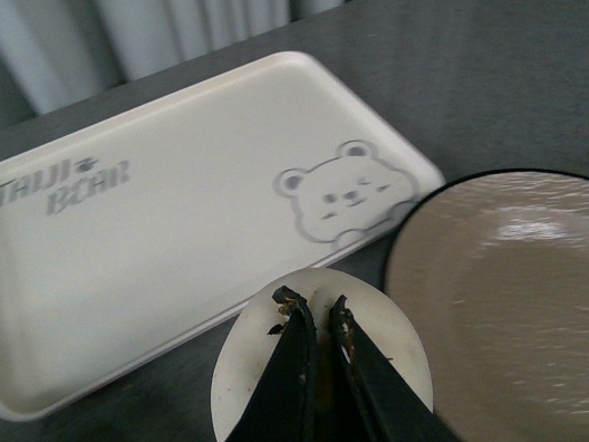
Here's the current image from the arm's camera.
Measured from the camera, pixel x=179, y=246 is 37.1 centimeters away.
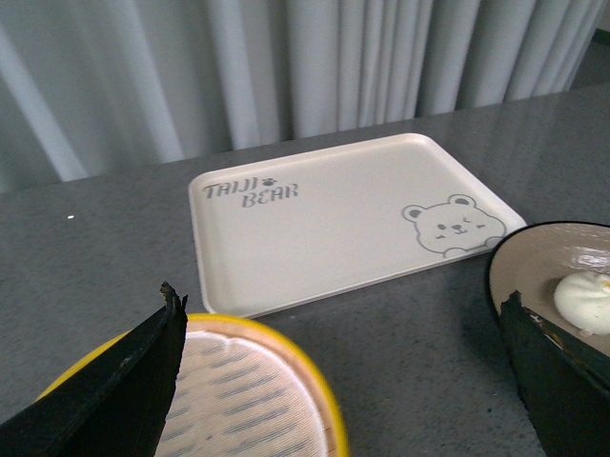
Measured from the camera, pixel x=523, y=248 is 38.0 centimeters away.
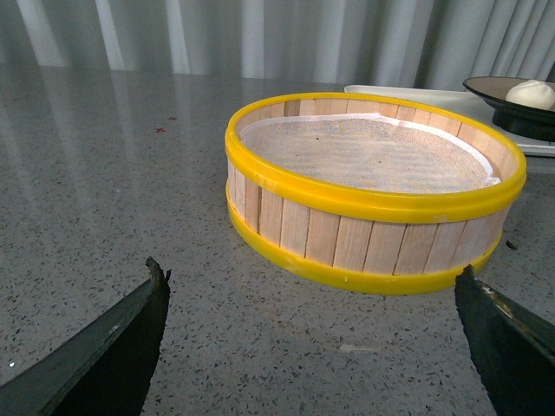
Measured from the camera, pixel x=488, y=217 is 19.8 centimeters away.
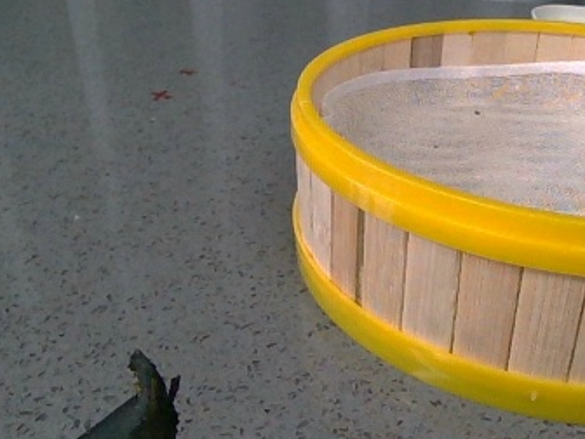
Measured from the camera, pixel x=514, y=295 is 18.4 centimeters away.
